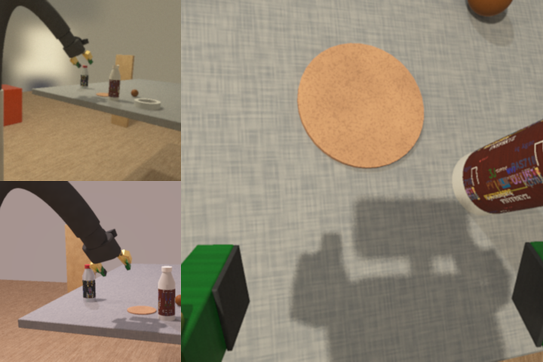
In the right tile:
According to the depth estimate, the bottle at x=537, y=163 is 0.197 m from the camera.
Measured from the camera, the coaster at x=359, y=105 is 0.266 m away.
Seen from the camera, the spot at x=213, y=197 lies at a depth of 0.229 m.
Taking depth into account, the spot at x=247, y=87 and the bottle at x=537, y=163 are 0.190 m apart.
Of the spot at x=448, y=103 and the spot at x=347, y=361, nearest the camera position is the spot at x=347, y=361.
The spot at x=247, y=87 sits 0.249 m from the camera.
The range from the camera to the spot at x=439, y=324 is 0.255 m.
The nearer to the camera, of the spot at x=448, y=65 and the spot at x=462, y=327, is the spot at x=462, y=327.
